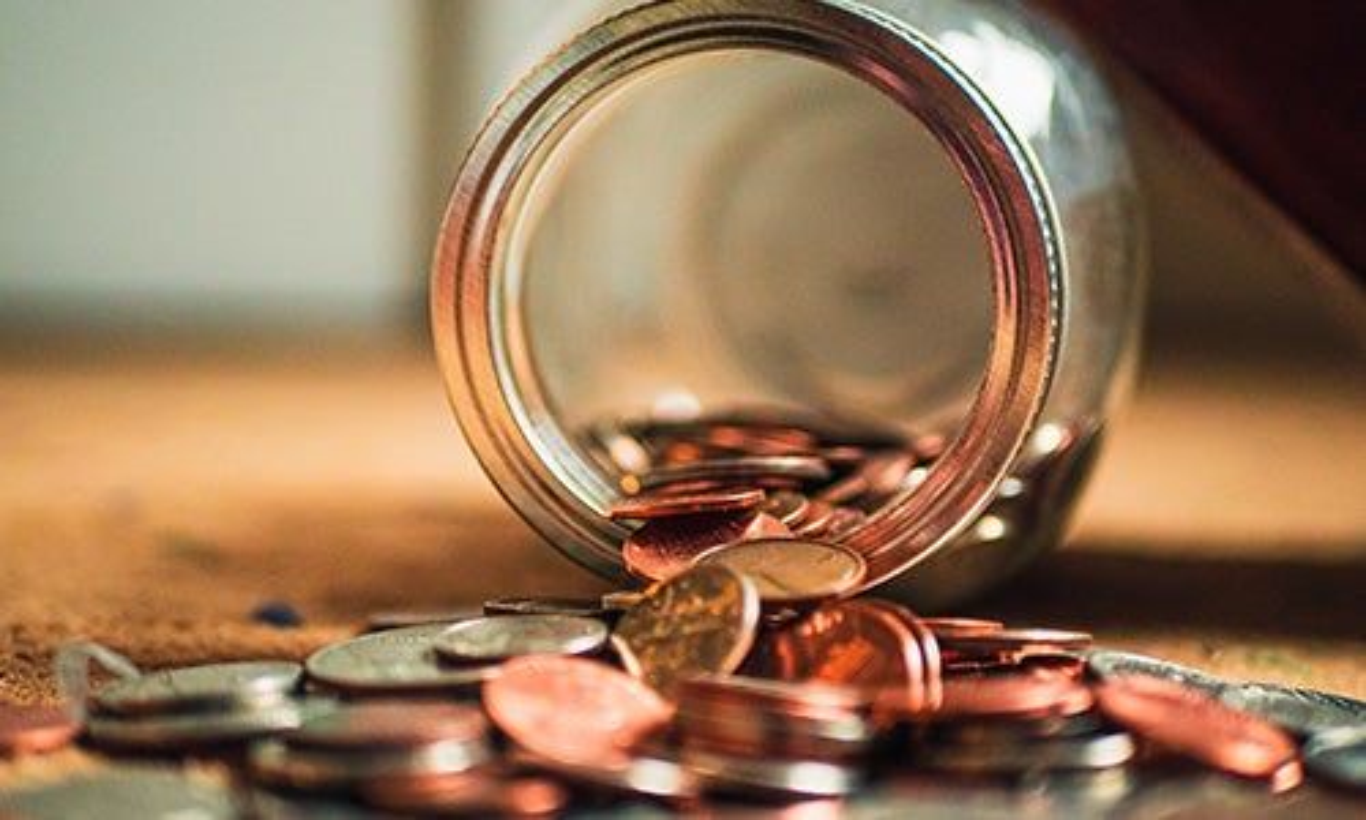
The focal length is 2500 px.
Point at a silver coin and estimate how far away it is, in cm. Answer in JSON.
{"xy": [356, 763], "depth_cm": 22.1}
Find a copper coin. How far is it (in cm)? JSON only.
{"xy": [1197, 725], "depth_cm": 23.3}
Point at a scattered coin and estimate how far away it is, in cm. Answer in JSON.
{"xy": [192, 728], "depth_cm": 23.4}
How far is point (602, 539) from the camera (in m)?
0.278
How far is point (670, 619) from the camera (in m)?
0.249
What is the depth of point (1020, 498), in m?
0.291
